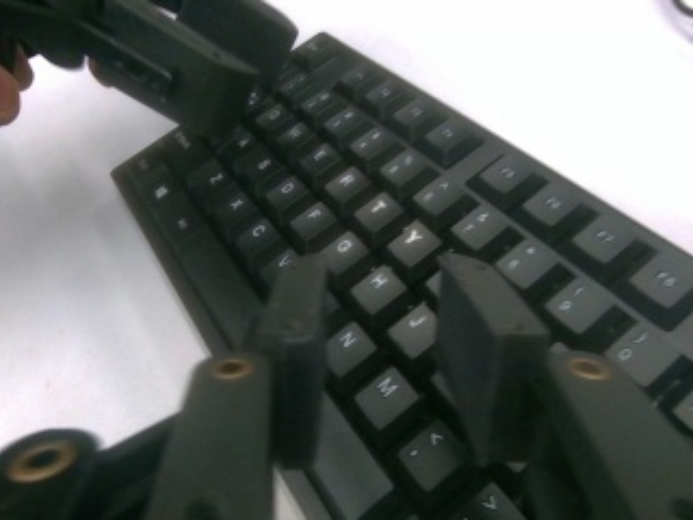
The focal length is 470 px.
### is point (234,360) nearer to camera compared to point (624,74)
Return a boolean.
true

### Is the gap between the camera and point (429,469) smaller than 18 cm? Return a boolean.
true

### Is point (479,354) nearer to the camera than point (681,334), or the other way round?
point (479,354)

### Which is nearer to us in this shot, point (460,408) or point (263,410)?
point (263,410)

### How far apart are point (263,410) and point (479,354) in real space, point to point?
3.8 cm

